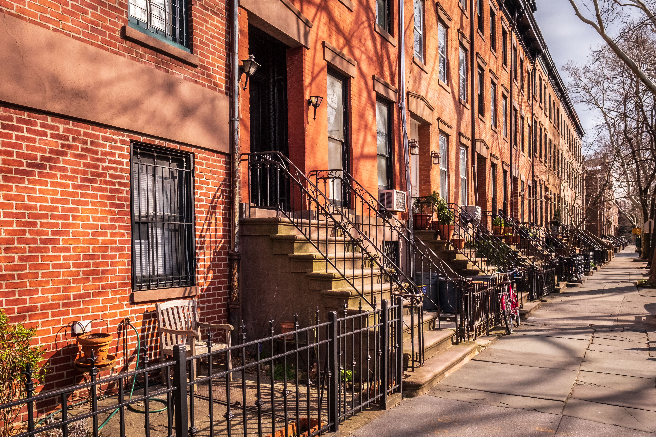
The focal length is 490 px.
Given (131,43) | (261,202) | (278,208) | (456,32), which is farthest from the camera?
(456,32)

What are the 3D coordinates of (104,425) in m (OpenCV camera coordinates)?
(-1.92, 1.78, 4.19)

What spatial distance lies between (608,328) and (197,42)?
8861mm

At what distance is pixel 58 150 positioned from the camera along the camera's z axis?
4.62 metres

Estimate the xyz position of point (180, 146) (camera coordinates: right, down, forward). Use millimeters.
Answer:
(-1812, -887, 5969)

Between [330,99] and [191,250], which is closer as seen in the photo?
[191,250]

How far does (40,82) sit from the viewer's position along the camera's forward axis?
4.44 metres

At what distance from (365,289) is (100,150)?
3.55 m

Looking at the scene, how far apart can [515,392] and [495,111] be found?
16.2 meters

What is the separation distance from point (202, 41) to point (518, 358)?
611 centimetres

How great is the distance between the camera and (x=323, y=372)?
18.2ft

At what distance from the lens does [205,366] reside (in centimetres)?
609

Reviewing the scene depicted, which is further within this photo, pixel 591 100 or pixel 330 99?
pixel 591 100

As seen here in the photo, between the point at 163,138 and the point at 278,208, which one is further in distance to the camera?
the point at 278,208

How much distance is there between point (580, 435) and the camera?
4254 mm

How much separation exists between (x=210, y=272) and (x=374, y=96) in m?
5.85

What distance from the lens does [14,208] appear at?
426 cm

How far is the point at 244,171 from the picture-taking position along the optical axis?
6.95 metres

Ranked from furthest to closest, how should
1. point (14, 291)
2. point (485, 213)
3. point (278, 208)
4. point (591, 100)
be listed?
1. point (591, 100)
2. point (485, 213)
3. point (278, 208)
4. point (14, 291)

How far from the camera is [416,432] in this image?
170 inches

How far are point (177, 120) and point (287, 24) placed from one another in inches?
114

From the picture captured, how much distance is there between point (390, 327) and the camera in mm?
5418

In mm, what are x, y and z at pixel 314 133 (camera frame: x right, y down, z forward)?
(-228, -1453, 8359)
